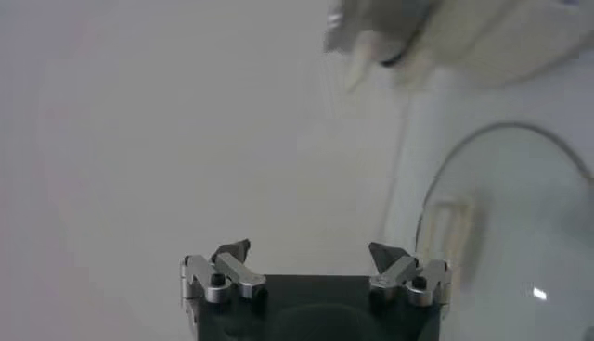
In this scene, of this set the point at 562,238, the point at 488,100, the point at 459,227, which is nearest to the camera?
the point at 562,238

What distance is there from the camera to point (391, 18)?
0.26 meters

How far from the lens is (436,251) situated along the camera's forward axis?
44.6 centimetres

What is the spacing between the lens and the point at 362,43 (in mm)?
284

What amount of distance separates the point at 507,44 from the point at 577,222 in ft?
0.56

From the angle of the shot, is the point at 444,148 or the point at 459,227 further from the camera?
the point at 444,148

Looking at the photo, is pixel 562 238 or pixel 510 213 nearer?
pixel 562 238

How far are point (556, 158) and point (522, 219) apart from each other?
2.63 inches

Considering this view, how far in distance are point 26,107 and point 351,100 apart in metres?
0.67

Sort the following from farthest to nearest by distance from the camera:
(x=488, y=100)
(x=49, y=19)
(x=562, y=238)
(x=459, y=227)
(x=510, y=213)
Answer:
(x=49, y=19) > (x=459, y=227) > (x=488, y=100) > (x=510, y=213) > (x=562, y=238)

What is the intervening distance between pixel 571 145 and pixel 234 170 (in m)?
0.54

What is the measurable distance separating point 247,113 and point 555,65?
0.50m

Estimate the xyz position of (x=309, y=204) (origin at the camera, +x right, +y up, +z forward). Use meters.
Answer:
(0.024, -0.069, 0.653)

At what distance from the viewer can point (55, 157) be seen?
629 mm

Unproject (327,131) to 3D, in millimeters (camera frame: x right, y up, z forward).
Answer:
(60, 86, 645)

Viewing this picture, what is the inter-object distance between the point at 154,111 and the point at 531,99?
628 millimetres

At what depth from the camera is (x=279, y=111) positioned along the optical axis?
64.0cm

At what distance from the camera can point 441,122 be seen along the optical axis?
461 mm

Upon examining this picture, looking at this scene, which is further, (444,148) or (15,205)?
(15,205)

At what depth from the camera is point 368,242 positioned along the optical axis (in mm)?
659

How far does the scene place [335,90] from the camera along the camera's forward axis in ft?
2.10

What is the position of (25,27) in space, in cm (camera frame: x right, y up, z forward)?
(-54.1, 28.6, 60.1)

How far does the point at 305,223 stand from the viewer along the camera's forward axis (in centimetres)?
65.5
